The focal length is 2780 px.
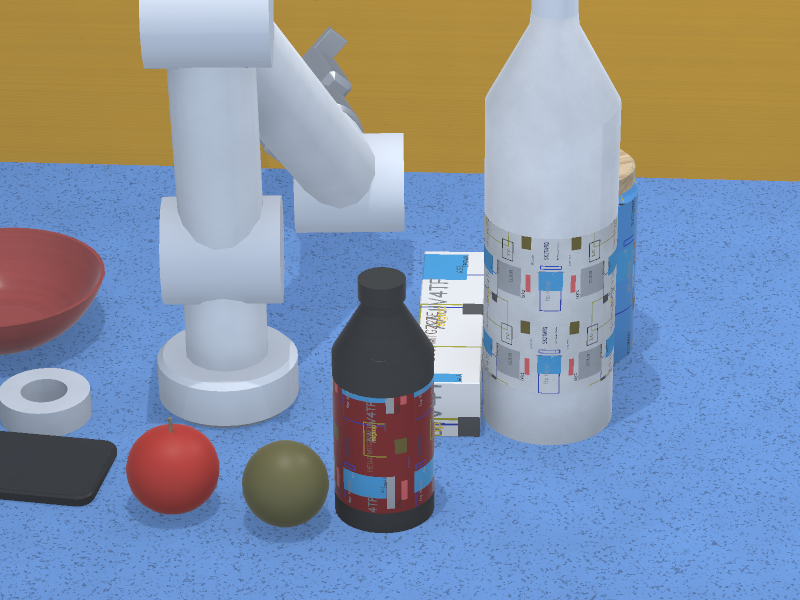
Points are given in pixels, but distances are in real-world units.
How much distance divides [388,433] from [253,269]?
0.565 ft

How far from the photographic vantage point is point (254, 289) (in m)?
1.85

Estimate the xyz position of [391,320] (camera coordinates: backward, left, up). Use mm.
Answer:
(-1718, 5, -13)

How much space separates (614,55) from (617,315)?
0.47m

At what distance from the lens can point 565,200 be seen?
177.9 cm

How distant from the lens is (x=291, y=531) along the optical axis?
1.77 meters

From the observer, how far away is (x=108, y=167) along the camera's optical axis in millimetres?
2253

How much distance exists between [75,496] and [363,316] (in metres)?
0.23

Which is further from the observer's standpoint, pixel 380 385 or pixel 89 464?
pixel 89 464

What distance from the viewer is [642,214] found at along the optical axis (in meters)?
2.17

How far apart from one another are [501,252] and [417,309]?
0.23 meters

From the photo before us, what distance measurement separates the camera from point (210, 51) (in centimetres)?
172.2

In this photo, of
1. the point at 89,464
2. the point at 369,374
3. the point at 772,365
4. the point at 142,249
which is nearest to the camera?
the point at 369,374

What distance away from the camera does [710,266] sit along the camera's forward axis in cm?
209.1

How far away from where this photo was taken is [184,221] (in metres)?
1.84

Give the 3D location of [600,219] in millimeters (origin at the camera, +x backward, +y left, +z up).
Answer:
(-1798, -130, 52)

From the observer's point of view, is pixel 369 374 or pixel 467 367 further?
pixel 467 367
